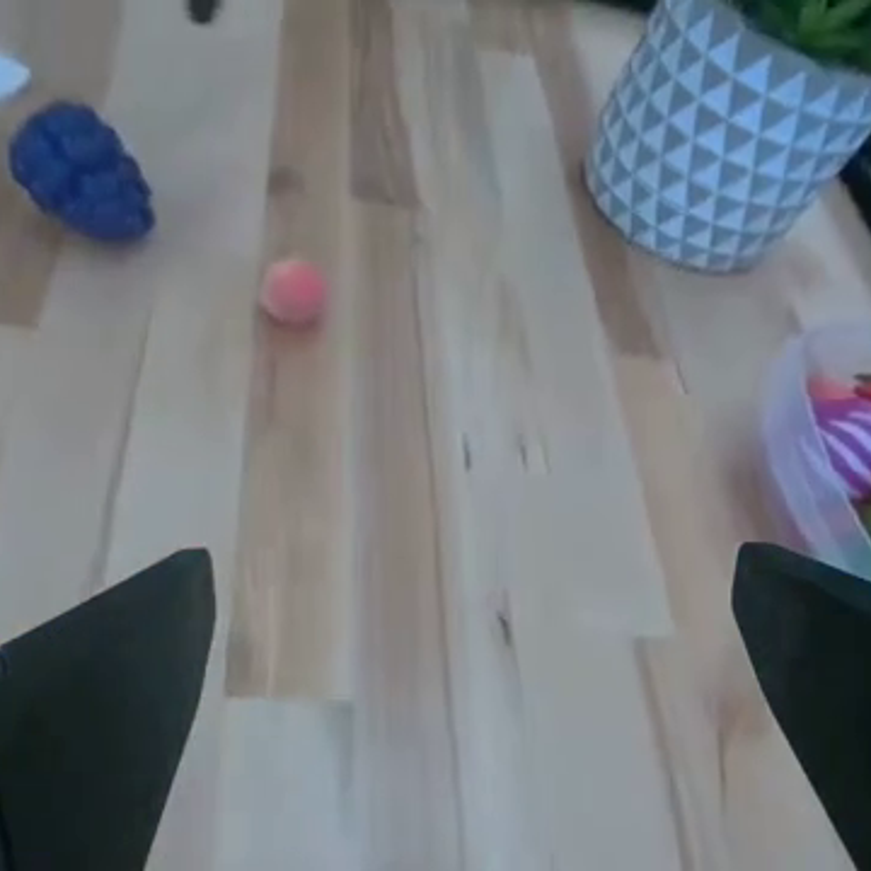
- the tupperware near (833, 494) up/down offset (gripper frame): 71mm down
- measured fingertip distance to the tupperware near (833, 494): 252mm
